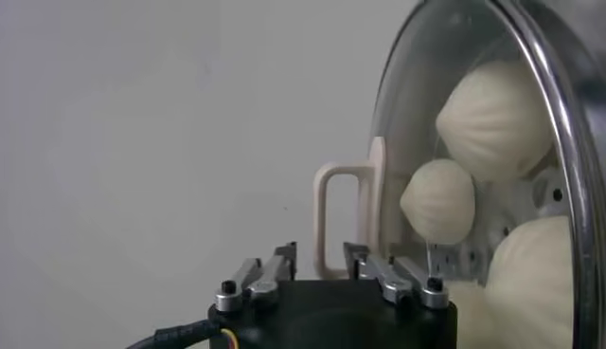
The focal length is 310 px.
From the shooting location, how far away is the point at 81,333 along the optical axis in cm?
59.8

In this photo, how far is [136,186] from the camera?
54.5cm

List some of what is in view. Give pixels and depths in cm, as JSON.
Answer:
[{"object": "white handle", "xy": [341, 213], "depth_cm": 54.0}]

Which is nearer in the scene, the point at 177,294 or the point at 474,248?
the point at 474,248

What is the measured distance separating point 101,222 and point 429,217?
561 mm

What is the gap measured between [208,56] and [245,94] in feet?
0.277

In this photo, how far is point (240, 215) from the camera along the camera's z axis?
546 mm

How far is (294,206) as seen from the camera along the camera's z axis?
0.540m

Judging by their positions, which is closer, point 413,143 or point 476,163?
point 476,163

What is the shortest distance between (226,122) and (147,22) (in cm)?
20.4

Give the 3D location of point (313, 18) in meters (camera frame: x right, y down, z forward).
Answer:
(0.012, -0.249, 0.486)

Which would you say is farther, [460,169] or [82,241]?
[82,241]

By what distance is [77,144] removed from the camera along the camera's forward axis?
537 millimetres

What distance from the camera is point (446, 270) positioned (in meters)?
0.305

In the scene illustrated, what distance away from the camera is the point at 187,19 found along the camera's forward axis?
0.496 meters

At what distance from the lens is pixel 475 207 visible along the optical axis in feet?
0.849

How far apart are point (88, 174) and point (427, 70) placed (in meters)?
0.571

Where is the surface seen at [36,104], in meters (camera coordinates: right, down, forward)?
(-0.463, -0.125, 0.529)
